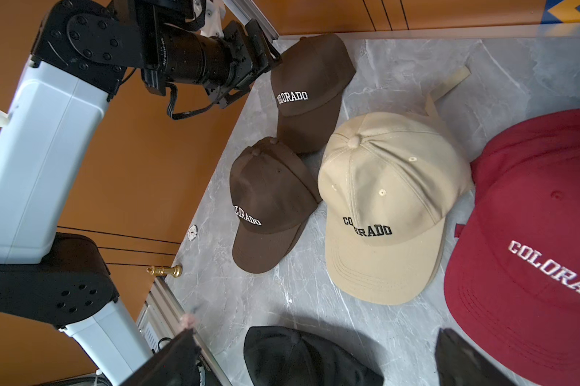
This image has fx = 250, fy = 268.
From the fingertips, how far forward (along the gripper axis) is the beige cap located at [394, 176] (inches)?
8 in forward.
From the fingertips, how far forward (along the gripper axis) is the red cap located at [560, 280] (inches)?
4 in forward.
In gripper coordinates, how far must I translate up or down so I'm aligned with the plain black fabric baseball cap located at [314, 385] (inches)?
It's 10 in down in the gripper's frame.
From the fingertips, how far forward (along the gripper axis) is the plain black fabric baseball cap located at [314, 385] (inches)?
5 in forward.
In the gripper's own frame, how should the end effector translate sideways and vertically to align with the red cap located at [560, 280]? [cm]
The gripper should go 22 cm right and 7 cm down.
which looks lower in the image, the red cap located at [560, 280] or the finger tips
In the image, the finger tips appear lower than the red cap located at [560, 280].
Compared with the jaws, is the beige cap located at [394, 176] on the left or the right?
Going by the photo, right.
